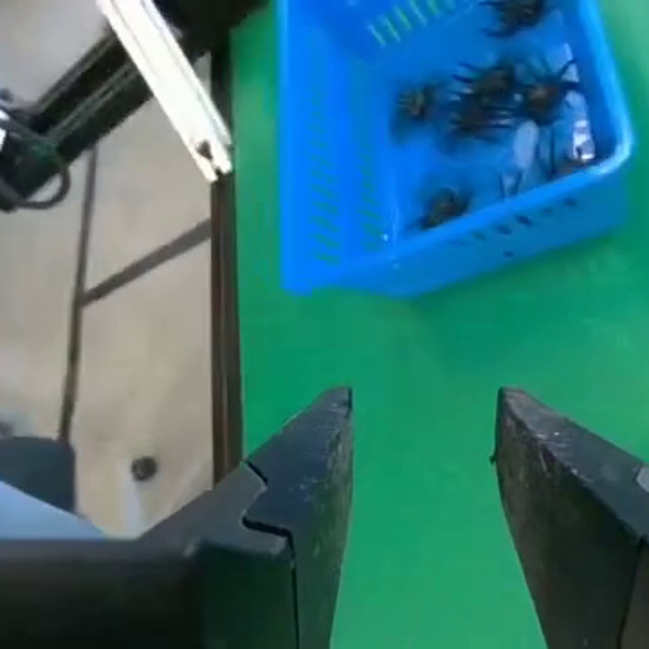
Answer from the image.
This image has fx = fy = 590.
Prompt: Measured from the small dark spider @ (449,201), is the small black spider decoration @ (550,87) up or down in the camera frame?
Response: up

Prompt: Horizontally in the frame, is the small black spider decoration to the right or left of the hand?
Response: right

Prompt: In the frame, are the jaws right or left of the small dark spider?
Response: left

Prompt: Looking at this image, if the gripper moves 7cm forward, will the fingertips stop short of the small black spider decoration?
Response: yes

